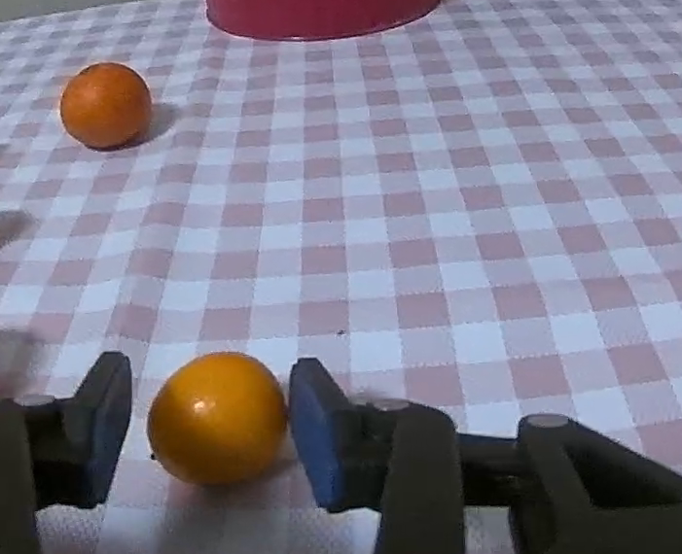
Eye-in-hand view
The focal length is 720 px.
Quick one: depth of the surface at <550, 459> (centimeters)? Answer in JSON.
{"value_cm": 8.7}
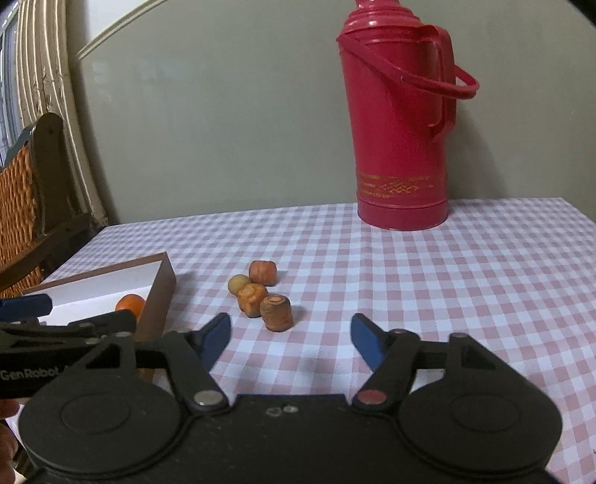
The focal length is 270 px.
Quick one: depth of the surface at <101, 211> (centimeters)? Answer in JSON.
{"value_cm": 68.5}
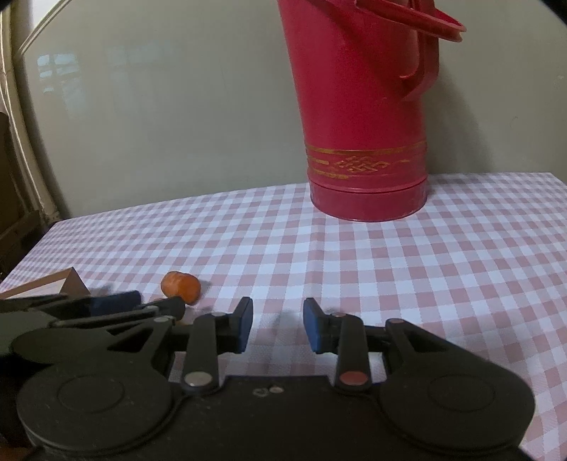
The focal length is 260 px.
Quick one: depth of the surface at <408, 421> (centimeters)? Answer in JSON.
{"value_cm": 3.9}
